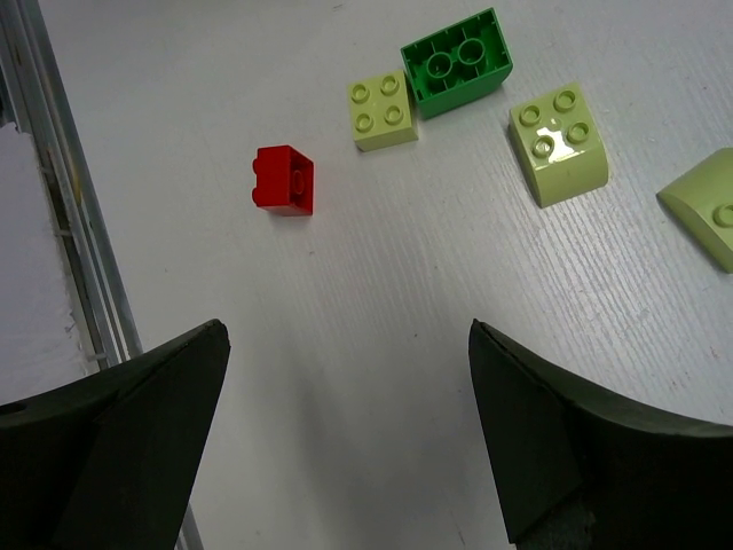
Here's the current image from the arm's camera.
Prompt: Which image direction, right or left, takes a centred tool toward the pale yellow-green lego at pixel <556, 140>?
Response: Right.

Prompt: Would taping a card over the right half of the image leave the pale yellow-green lego at pixel <556, 140> mostly uncovered?
Response: No.

